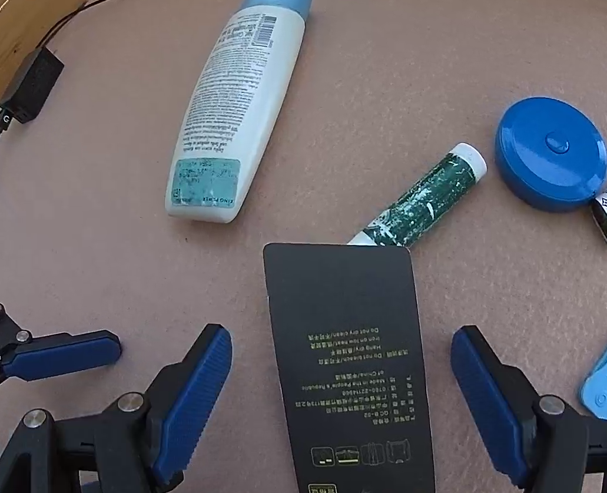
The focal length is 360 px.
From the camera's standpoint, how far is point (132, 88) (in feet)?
0.708

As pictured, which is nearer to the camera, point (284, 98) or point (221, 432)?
point (221, 432)

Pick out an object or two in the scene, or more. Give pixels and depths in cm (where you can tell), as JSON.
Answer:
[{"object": "black card", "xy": [350, 367], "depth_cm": 11.6}, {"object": "round blue tape measure", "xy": [550, 153], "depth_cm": 11.2}, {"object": "pink felt table", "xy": [397, 32], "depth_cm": 16.6}, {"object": "green tube", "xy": [427, 193], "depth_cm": 12.0}, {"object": "black adapter", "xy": [32, 85]}]

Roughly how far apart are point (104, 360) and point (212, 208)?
9.0 cm

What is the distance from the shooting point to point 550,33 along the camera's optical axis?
14.0 cm

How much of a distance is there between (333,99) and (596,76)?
14.1 centimetres

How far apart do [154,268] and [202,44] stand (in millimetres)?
150

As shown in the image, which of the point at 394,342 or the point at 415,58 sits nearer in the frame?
the point at 394,342

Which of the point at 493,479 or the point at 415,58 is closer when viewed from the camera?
the point at 493,479

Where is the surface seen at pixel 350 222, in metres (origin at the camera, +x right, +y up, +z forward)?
(0.018, 0.009, 0.141)

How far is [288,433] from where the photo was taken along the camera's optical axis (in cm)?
12.4

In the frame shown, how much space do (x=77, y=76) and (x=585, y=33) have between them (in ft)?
1.276

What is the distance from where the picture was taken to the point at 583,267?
108 mm

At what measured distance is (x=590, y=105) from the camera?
0.123 metres

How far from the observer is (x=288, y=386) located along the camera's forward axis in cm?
11.9

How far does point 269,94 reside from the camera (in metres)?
0.150

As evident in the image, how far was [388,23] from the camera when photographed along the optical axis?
0.558 feet

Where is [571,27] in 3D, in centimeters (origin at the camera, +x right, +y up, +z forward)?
(15.1, 12.7, 13.8)
